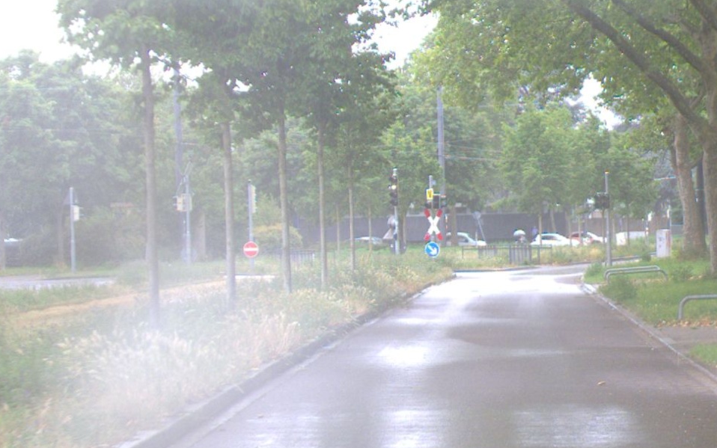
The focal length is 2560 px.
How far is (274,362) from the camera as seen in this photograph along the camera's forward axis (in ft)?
81.1

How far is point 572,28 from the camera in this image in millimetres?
60390

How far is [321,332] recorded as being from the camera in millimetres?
30324

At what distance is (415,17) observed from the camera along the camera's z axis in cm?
4634

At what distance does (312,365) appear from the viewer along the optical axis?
26294 millimetres

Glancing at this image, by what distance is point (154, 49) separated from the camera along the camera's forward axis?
23.1 meters

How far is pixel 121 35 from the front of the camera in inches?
909
